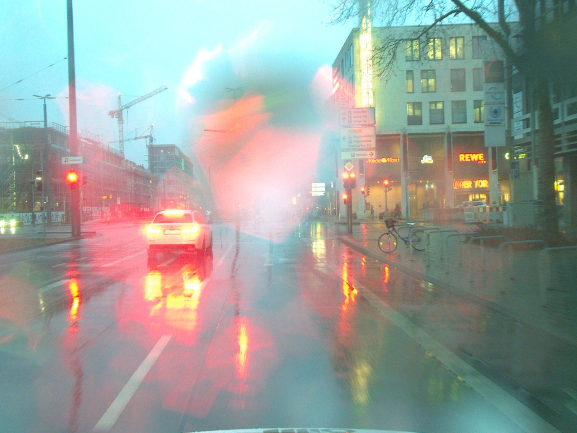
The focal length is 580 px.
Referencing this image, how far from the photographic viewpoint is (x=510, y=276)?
39.7 ft

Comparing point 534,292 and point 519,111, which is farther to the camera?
point 519,111

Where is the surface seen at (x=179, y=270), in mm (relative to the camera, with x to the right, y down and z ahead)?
(-3422, 1602, 18230)

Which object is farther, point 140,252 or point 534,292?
point 140,252

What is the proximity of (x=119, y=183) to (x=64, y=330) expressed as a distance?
8310 millimetres

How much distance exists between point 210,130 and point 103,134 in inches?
235

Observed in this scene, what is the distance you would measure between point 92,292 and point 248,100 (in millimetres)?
13445

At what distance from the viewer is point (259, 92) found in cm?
3273

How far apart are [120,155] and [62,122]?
3.50 metres

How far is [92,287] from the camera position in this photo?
32545 millimetres

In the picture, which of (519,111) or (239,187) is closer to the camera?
(519,111)

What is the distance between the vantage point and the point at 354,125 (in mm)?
32951

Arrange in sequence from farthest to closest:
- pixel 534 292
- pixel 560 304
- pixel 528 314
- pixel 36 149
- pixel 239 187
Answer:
1. pixel 239 187
2. pixel 36 149
3. pixel 534 292
4. pixel 560 304
5. pixel 528 314

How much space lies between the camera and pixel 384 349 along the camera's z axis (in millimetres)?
32822

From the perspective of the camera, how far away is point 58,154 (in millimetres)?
31832

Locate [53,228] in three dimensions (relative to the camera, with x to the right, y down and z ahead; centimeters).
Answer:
(-1292, 66, 3180)

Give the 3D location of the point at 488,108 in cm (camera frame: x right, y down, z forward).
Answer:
(1002, -519, 2939)

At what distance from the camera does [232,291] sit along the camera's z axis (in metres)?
18.3

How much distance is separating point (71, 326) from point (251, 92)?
627 inches

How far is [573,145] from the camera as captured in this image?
25.9 m

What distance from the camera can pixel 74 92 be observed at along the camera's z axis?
31709 millimetres

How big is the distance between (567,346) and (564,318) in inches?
60.4

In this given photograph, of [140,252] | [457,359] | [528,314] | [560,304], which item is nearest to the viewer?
[457,359]
